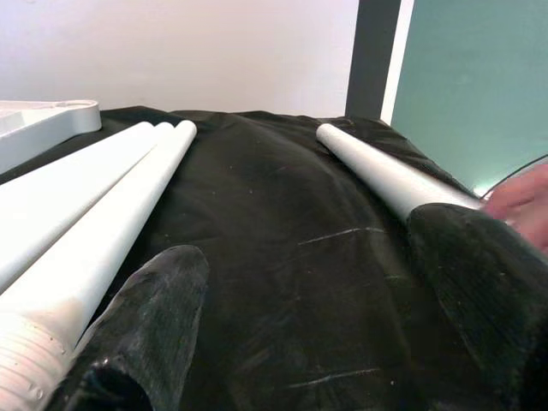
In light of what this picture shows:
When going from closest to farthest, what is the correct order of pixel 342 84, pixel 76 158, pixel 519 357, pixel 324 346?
pixel 519 357 < pixel 324 346 < pixel 76 158 < pixel 342 84

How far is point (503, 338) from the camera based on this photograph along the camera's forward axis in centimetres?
6.3

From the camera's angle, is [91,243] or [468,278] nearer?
[468,278]

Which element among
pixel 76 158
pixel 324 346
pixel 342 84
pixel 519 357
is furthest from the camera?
pixel 342 84

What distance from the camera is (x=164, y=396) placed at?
2.53 inches

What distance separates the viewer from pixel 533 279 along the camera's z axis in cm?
6.0

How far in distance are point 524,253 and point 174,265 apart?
2.87 inches

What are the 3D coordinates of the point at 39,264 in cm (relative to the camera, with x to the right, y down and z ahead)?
(-10.8, 2.8, 15.6)

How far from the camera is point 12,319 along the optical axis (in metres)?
0.127

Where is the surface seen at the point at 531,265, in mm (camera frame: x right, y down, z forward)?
(46, 12, 62)

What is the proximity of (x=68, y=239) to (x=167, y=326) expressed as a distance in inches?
5.18

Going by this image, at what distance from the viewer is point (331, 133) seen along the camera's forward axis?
0.331 metres

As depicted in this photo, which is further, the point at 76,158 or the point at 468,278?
the point at 76,158

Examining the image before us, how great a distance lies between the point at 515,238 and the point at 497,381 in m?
0.028

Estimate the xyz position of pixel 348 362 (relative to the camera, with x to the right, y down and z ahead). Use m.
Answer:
(0.028, 0.060, 0.129)

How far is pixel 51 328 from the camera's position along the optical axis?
132mm

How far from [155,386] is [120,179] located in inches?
8.05

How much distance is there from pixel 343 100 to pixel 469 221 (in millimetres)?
683

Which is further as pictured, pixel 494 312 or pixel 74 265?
pixel 74 265

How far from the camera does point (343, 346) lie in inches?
5.33

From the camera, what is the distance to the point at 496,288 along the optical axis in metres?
0.065

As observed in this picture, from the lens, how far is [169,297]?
72mm
